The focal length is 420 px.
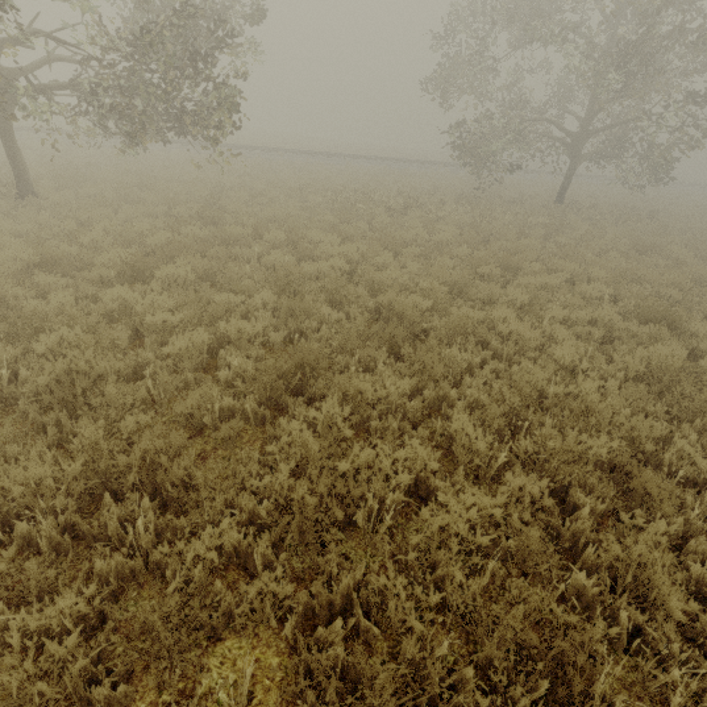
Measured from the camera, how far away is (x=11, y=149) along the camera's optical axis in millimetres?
11655

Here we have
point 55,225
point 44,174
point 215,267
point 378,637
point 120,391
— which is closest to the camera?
point 378,637

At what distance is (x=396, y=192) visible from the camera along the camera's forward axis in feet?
60.1

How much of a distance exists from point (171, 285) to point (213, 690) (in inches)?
254

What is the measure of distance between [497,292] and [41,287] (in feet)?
27.6

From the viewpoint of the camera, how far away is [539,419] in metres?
5.44

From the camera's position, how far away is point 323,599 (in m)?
3.14

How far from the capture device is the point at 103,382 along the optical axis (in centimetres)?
488

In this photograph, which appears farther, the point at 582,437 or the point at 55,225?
the point at 55,225

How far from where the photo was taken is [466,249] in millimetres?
11385

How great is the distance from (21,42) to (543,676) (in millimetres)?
15248

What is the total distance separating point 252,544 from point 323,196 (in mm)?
14997

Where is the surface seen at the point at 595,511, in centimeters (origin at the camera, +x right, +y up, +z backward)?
(239, -154, -427)

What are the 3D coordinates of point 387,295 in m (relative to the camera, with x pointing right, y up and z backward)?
(0.62, 1.08, -7.62)

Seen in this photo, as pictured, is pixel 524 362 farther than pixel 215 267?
No

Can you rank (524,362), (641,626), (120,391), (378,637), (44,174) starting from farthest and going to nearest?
(44,174) > (524,362) > (120,391) > (641,626) > (378,637)

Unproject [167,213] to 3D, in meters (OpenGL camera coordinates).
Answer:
(-5.66, 4.29, -12.57)

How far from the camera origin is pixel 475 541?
137 inches

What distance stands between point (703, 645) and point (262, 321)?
6044 millimetres

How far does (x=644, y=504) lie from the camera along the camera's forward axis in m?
4.22

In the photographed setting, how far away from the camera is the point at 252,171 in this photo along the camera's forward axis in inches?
823

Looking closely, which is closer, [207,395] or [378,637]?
[378,637]
